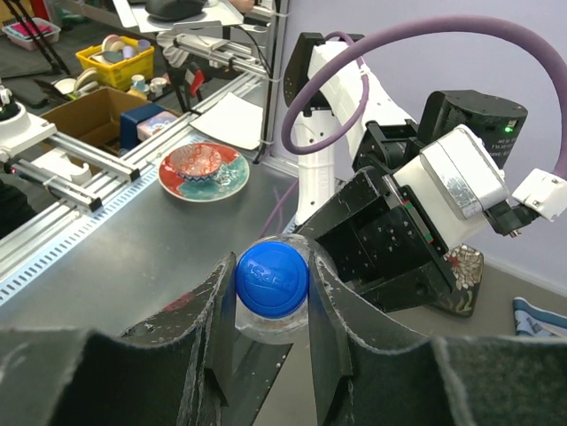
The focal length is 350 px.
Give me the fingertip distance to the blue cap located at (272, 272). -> 19 mm, roughly.
